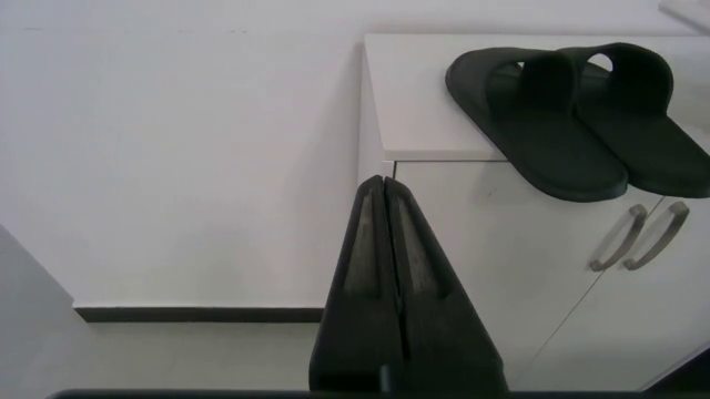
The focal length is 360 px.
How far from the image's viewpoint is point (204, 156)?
0.355 m

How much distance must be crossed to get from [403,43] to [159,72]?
0.652ft

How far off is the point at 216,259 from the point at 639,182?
1.483 feet

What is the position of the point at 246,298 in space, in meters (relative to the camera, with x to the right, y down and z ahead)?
(-0.162, 0.143, 0.547)

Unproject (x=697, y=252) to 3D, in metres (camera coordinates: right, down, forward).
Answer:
(0.226, 0.031, 0.236)

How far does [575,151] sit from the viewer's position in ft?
0.512

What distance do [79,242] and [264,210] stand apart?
25.0 cm

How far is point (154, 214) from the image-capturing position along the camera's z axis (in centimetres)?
41.3

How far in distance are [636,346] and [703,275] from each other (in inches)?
4.50

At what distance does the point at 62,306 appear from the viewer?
1.940ft

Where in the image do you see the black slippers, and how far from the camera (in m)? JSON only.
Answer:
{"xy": [577, 105], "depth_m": 0.183}

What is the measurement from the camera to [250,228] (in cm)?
43.3

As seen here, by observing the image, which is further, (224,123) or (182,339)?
(182,339)

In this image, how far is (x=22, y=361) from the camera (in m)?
0.539

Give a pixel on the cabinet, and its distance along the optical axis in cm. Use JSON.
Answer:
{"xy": [488, 222], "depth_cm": 20.0}

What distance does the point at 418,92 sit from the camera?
20.4 centimetres

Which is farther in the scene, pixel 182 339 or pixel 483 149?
pixel 182 339

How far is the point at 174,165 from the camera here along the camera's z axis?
363 mm

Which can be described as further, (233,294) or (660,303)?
(233,294)
